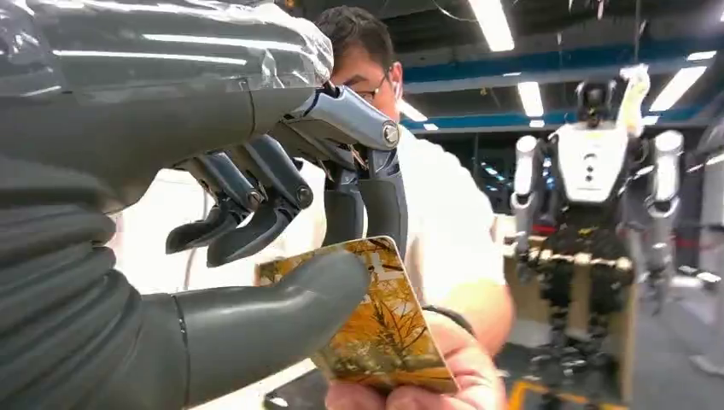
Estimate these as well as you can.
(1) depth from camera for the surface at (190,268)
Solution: 51.4 centimeters.
